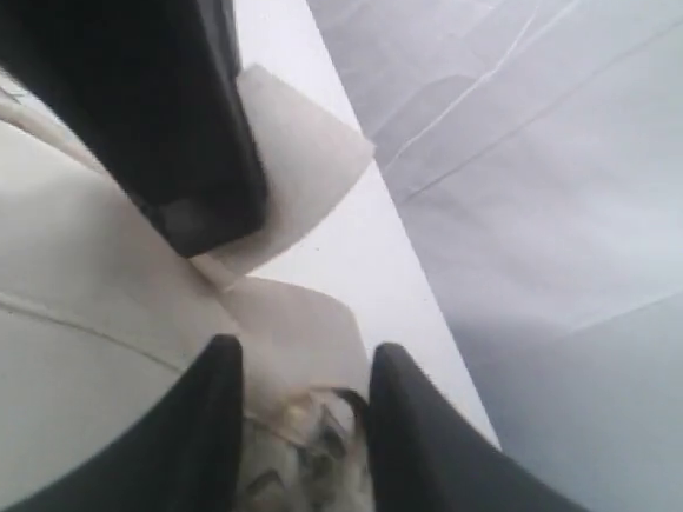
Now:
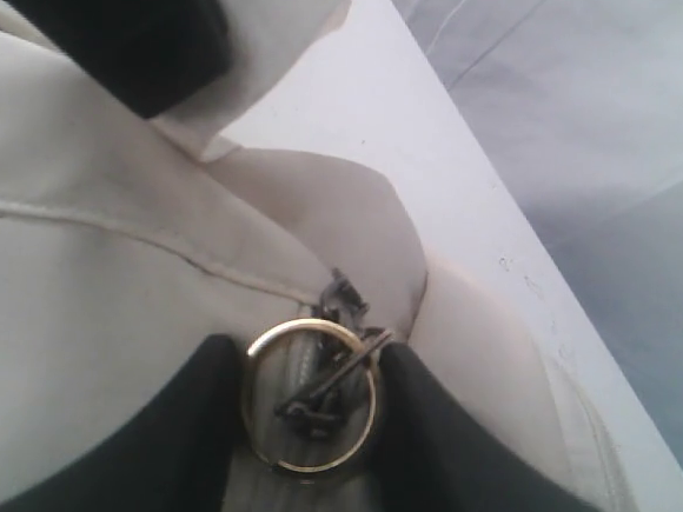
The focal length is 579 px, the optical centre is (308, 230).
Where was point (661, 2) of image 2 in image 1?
[587, 169]
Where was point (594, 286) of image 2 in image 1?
[510, 408]
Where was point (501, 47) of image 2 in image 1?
[450, 179]
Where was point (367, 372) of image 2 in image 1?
on the gripper
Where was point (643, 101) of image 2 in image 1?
[566, 249]
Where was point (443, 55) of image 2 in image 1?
[399, 175]
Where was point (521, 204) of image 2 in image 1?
[453, 321]
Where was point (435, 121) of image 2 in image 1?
[386, 237]
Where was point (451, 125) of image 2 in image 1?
[400, 242]
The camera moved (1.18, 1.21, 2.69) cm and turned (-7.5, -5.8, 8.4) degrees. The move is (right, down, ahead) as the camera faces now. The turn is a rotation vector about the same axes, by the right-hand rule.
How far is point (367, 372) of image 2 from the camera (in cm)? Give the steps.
Match in image 1: it moves with the camera, so can't triangulate
Estimated depth ≈ 10.3 cm
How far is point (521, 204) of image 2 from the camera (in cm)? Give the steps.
Match in image 1: (453, 321)
Lens distortion: small
Without the rotation = (453, 321) rotated by (7.5, 5.8, -8.4) degrees = (522, 219)
Parallax in y = 219 − 204 = 15 px
Pixels from centre = 219 − 230 = -11 px
Depth = (focal length × move down − pixels from centre × move ahead) / parallax = (579 × 1.21 − (-11) × 2.69) / 15 = (700.59 − (-29.59)) / 15 = 730.18 / 15 = 48.7 cm
